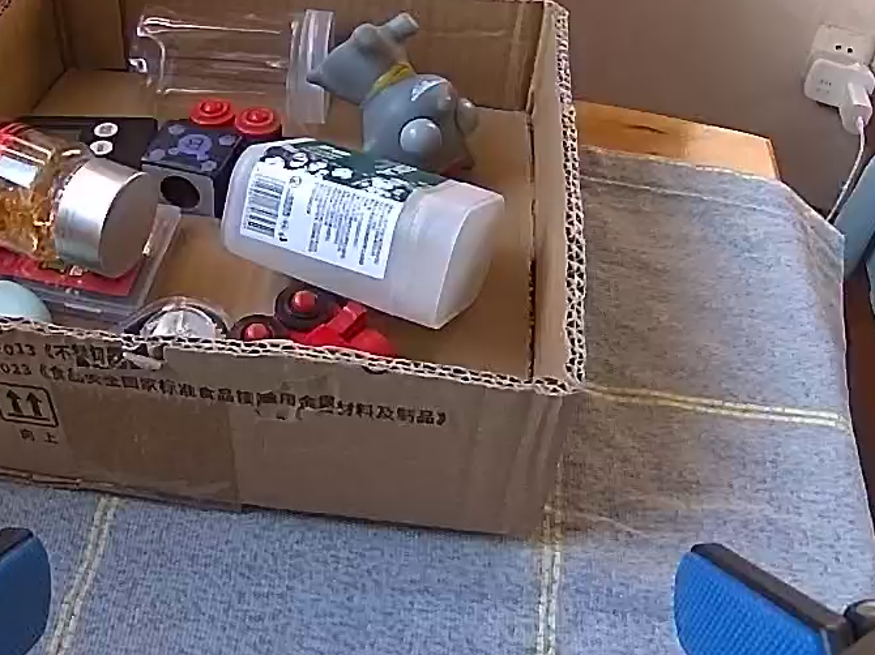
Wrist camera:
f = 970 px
closer: the cardboard box or the grey toy animal ... The cardboard box.
gripper opening for the white bottle ... 48 mm.
the white bottle distance to camera ... 310 mm.
the silver cap near (105, 205) depth estimate ... 320 mm.
the white bottle major axis length ... 91 mm.
